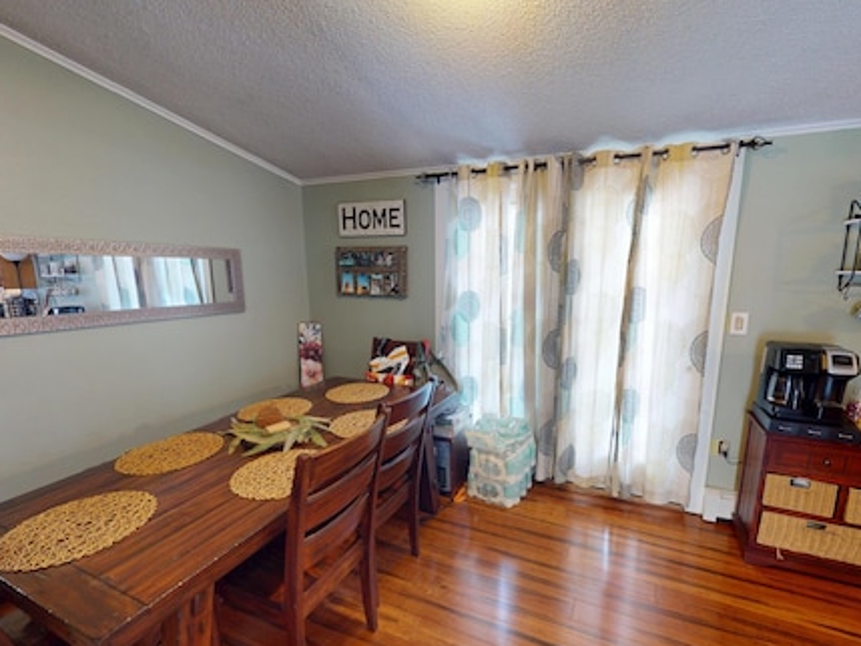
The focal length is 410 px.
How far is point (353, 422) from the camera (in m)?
1.920
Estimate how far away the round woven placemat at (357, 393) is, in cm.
244.1
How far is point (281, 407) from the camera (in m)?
2.140
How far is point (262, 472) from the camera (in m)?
1.427
